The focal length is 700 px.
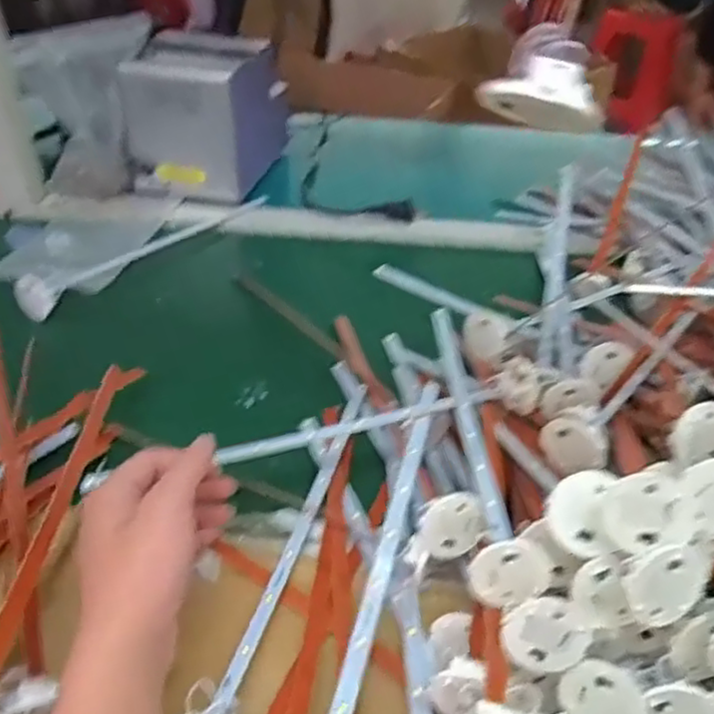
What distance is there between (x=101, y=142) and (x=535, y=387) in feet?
1.899

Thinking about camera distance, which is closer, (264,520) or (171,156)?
(264,520)

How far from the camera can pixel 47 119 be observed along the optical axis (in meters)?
0.785

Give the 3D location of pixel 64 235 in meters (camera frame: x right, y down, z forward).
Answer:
(-0.315, -0.130, 0.754)

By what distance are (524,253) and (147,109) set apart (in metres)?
0.433

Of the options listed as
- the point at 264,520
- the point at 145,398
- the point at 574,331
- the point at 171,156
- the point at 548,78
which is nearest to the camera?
the point at 548,78

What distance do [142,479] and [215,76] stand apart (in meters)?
0.497

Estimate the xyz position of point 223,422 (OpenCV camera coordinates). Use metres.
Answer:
(-0.141, 0.069, 0.741)

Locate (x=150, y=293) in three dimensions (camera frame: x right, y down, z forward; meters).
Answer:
(-0.206, -0.063, 0.699)

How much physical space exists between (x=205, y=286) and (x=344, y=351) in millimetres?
213

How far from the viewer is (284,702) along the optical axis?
34.5 centimetres

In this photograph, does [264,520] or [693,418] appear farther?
[264,520]

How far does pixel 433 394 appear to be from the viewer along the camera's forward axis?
497 millimetres

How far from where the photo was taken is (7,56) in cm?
72.0

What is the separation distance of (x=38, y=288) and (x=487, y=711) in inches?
20.08

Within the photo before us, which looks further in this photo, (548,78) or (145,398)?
(145,398)

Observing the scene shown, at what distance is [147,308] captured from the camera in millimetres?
696

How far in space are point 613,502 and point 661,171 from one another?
1.819 ft

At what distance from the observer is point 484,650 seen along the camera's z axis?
32.5cm

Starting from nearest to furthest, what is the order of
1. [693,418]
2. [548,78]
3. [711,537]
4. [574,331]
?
1. [548,78]
2. [711,537]
3. [693,418]
4. [574,331]

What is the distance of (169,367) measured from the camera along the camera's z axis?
0.711 meters

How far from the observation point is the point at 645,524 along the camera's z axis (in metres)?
0.309

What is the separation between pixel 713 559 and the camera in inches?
13.02
